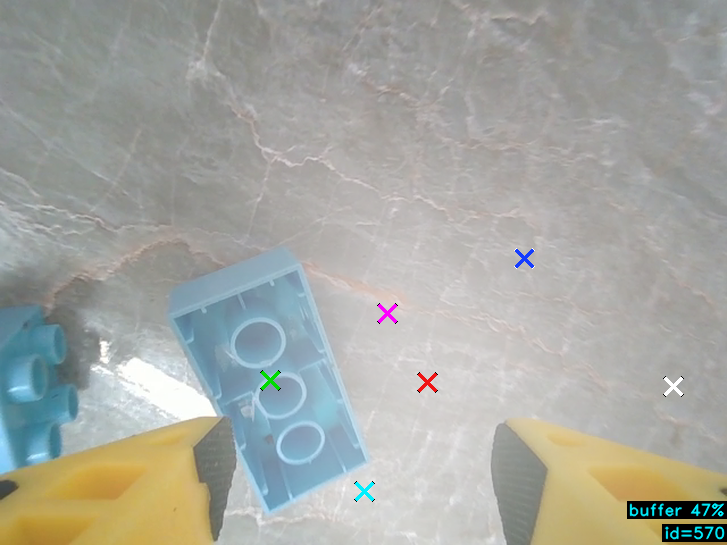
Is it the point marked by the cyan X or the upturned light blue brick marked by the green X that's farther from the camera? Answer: the point marked by the cyan X
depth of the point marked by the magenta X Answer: 14.3 centimeters
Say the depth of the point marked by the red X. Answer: 15.6 centimeters
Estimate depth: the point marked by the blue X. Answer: 15.6 centimeters
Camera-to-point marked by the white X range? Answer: 20.7 centimeters
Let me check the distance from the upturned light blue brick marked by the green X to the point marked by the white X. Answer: 19.6 centimeters
